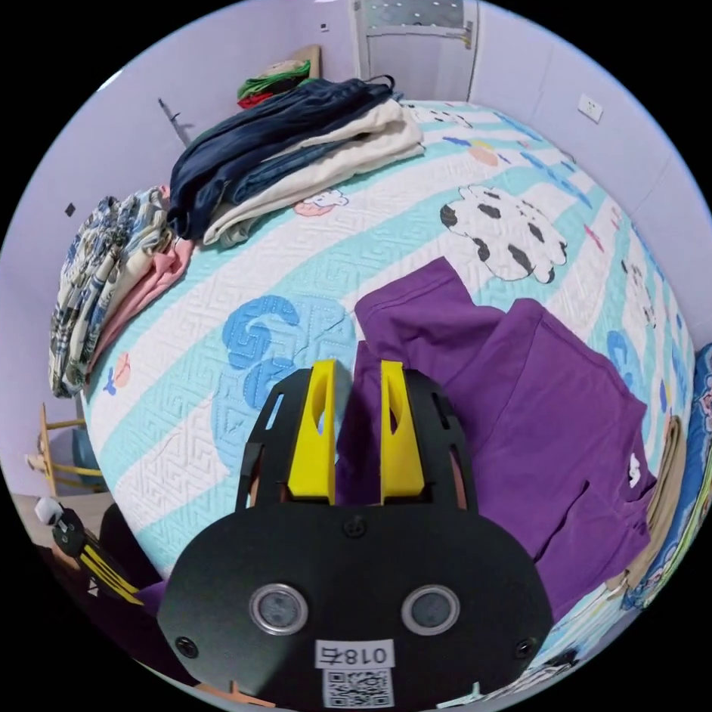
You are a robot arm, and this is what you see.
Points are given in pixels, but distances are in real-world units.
measured distance the point at <246, 232> to the point at <236, 447> ... 26.0 centimetres
measured distance the point at <468, 290> to the point at <460, 360> ... 8.2 centimetres
measured distance the point at <351, 261> to the point at <266, 211> ... 14.3 centimetres
range to the point at <236, 447> ... 17.6 centimetres
the point at <460, 360> z distance from camera ... 17.3 centimetres
